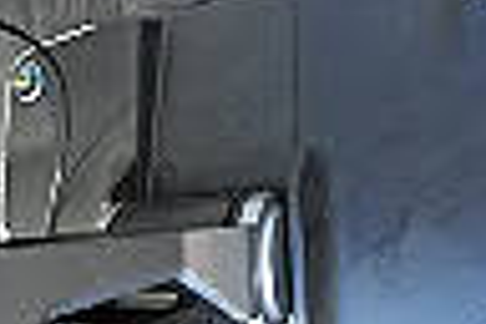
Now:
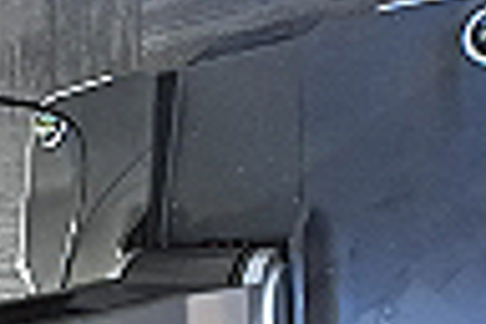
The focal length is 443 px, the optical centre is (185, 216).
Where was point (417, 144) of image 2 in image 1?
[418, 78]
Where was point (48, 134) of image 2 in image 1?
[27, 88]
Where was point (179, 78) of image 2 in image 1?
[164, 27]
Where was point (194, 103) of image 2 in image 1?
[182, 52]
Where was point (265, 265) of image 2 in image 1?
[260, 210]
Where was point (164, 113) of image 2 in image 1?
[150, 62]
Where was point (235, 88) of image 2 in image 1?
[224, 34]
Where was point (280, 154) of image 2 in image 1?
[273, 99]
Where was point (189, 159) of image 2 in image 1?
[177, 110]
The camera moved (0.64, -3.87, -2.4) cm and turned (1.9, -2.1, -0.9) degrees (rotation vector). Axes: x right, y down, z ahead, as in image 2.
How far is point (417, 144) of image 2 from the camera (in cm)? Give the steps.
In image 1: (418, 78)
Lens distortion: small
Without the rotation = (418, 78) rotated by (-1.9, 2.1, 0.9) degrees = (439, 95)
Parallax in y = 95 − 144 = -49 px
Pixels from centre = 95 − 216 = -121 px
Depth = (focal length × move down − pixels from centre × move ahead) / parallax = (443 × (-3.87) − (-121) × (-2.4)) / (-49) = (-1714.41 − 290.4) / (-49) = -2004.81 / (-49) = 40.9 cm
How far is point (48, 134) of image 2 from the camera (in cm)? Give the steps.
In image 1: (27, 88)
Lens distortion: small
Without the rotation = (27, 88) rotated by (-1.9, 2.1, 0.9) degrees = (48, 103)
Parallax in y = 103 − 134 = -31 px
Pixels from centre = 103 − 216 = -113 px
Depth = (focal length × move down − pixels from centre × move ahead) / parallax = (443 × (-3.87) − (-113) × (-2.4)) / (-31) = (-1714.41 − 271.2) / (-31) = -1985.61 / (-31) = 64.1 cm
